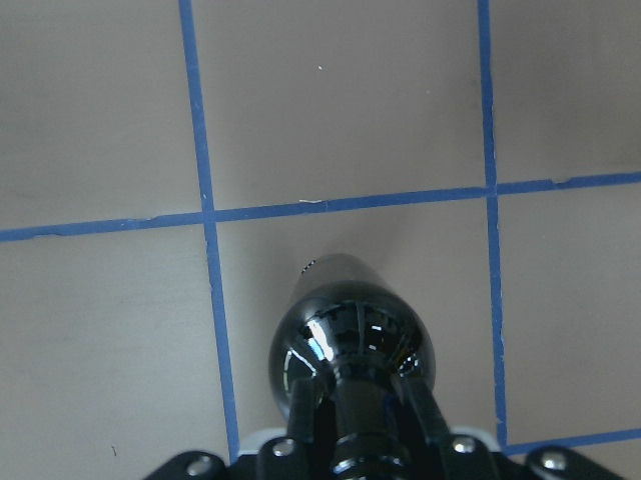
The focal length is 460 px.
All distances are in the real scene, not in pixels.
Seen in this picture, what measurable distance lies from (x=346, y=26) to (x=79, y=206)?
265 millimetres

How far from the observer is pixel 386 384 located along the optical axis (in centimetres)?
16.9

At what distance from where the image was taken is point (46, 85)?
14.60 inches

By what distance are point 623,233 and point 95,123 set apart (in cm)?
46.3

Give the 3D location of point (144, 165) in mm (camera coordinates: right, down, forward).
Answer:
(-149, -61, 382)

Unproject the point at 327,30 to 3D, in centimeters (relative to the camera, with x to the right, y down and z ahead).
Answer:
(0.2, -17.2, 38.0)

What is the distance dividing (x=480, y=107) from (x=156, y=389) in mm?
369

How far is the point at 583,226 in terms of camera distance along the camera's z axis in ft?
1.345

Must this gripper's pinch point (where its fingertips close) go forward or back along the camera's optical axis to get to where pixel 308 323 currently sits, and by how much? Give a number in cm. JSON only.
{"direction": "forward", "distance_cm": 4.6}

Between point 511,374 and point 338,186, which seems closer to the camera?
point 338,186

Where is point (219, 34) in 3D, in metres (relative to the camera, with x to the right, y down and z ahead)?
(-0.085, -0.166, 0.375)

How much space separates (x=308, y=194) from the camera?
0.392 meters

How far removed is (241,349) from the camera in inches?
15.83

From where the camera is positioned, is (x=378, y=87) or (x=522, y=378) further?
(x=522, y=378)

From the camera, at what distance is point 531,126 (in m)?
0.398

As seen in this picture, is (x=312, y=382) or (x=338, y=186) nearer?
(x=312, y=382)

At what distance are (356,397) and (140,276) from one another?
0.291 meters

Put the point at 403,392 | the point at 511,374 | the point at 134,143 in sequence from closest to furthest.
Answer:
the point at 403,392 < the point at 134,143 < the point at 511,374

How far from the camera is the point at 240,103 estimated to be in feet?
1.251

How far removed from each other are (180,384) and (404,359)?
26.9 centimetres

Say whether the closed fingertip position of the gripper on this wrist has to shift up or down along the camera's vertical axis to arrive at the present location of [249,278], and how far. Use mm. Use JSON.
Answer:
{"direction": "up", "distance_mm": 25}

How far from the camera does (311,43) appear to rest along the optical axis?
38.0cm

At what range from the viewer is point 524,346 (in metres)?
0.418

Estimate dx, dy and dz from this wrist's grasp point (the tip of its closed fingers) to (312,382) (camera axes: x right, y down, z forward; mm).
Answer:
(-16, -7, 4)

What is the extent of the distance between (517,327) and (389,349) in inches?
10.45

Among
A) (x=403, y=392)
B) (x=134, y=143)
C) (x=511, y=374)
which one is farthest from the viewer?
(x=511, y=374)

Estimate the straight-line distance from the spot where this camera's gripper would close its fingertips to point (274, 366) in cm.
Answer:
6.3
